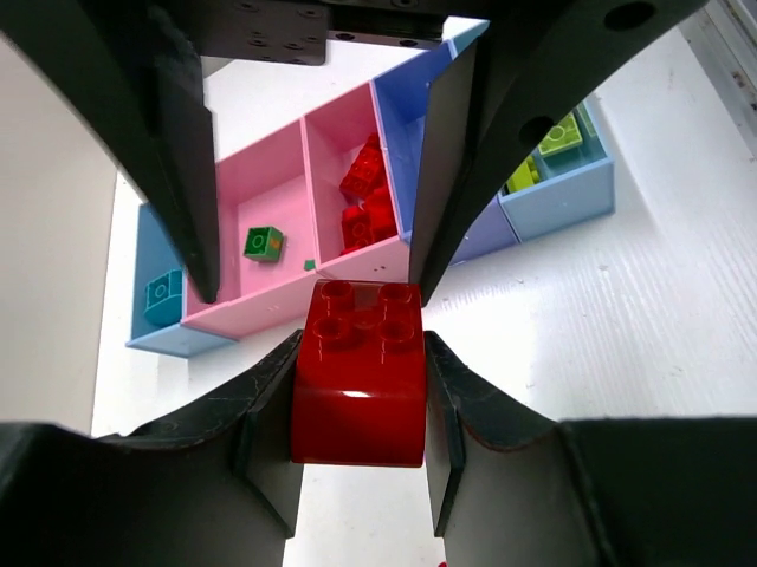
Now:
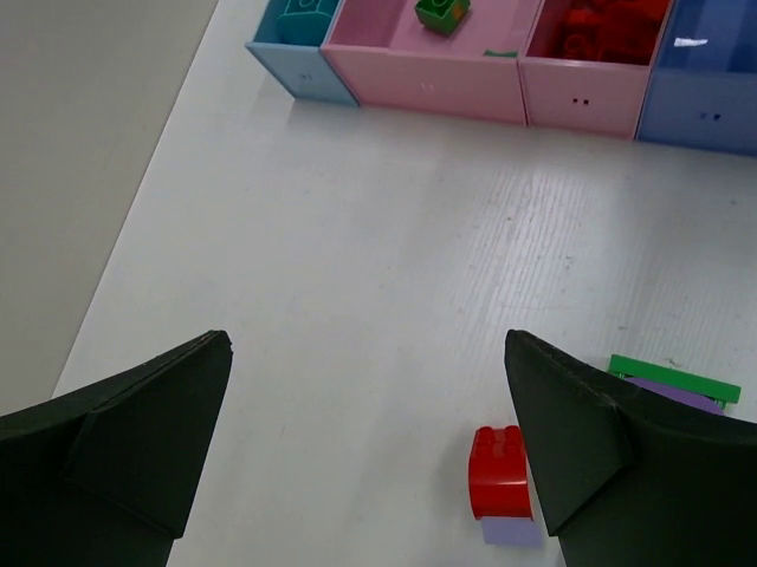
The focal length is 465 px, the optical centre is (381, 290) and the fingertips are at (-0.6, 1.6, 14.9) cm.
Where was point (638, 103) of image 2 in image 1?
[406, 258]
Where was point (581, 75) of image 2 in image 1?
[363, 257]
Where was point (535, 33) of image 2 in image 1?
[320, 244]
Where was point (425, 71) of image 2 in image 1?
[264, 302]
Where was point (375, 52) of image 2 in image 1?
[221, 307]
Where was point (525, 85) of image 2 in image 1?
[335, 277]
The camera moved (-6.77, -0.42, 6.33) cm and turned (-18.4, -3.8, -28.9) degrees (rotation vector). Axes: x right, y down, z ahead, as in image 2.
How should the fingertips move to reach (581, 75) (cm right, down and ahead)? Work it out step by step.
Match in image 1: (363, 257)
Lens distortion: small
Corrected for the turn = (363, 257) rotated by (18.4, 3.8, 28.9) degrees = (451, 107)
Disparity in x = 451 - 581 = -130 px
Pixels from centre = 451 - 381 = 70 px
Depth = (focal length · move right - pixels from centre · move ahead) / disparity = (465 · (-6.77) - 70 · 6.33) / (-130) = (-3148.05 - 443.1) / (-130) = -3591.15 / (-130) = 27.6 cm
Right of the camera ≈ 12.0 cm
Down from the camera ≈ -13.0 cm
Offset = (right, down, depth) - fingertips = (12.0, -13.0, 27.6) - (-0.6, 1.6, 14.9) = (12.6, -14.6, 12.7) cm
Between the fingers? no
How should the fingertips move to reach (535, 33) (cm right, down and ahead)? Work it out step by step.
Match in image 1: (320, 244)
Lens distortion: small
Corrected for the turn = (320, 244) rotated by (18.4, 3.8, 28.9) degrees = (418, 71)
Disparity in x = 418 - 535 = -117 px
Pixels from centre = 418 - 381 = 37 px
Depth = (focal length · move right - pixels from centre · move ahead) / disparity = (465 · (-6.77) - 37 · 6.33) / (-117) = (-3148.05 - 234.21) / (-117) = -3382.26 / (-117) = 28.9 cm
Right of the camera ≈ 9.7 cm
Down from the camera ≈ -16.2 cm
Offset = (right, down, depth) - fingertips = (9.7, -16.2, 28.9) - (-0.6, 1.6, 14.9) = (10.3, -17.8, 14.0) cm
Between the fingers? no
